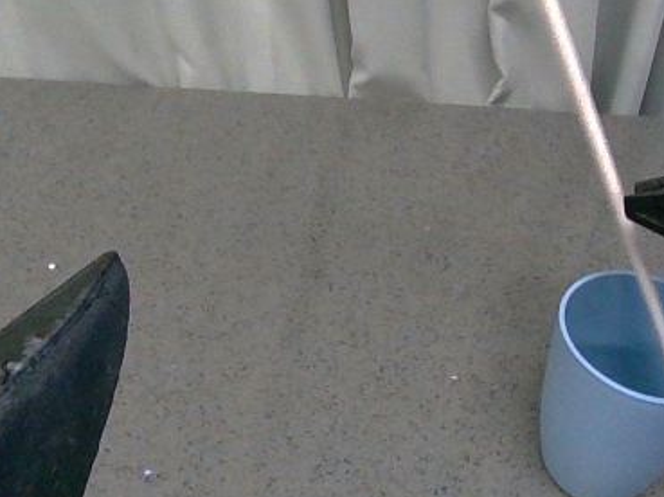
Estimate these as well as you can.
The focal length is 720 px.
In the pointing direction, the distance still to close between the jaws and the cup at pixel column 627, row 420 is 5.0 in.
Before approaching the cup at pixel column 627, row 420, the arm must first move 4.1 in right and 7.3 in down.
